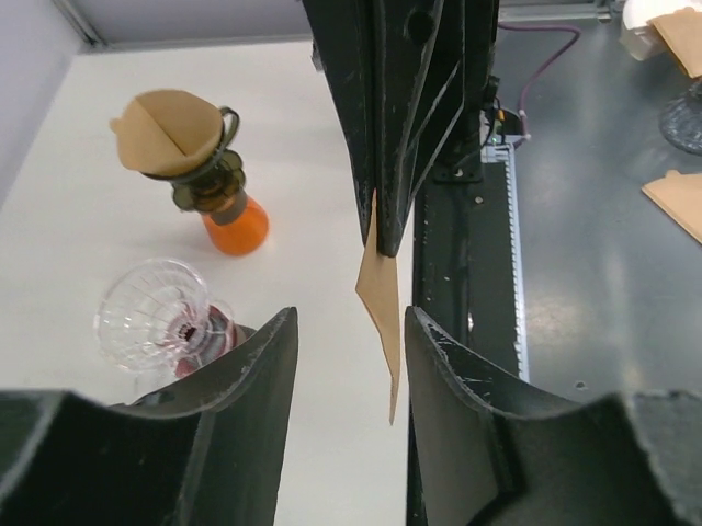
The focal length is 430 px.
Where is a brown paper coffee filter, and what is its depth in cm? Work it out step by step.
Position in the image: (167, 130)
Opposite edges: (118, 146), (220, 117)
Size in pixels = √((220 − 118)² + (146 − 117)²) = 106 px
True size ≈ 10.7 cm
Depth = focal length × true size / size in pixels = 430 × 10.7 / 106 = 43.4 cm
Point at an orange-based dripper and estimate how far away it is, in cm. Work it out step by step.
Position in the image: (237, 236)
Opposite edges: (212, 243), (263, 210)
Size in pixels = √((263 − 212)² + (243 − 210)²) = 61 px
True size ≈ 8.5 cm
Depth = focal length × true size / size in pixels = 430 × 8.5 / 61 = 59.9 cm
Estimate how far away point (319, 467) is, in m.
0.497
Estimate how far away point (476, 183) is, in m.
0.624
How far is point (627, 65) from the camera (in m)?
0.685
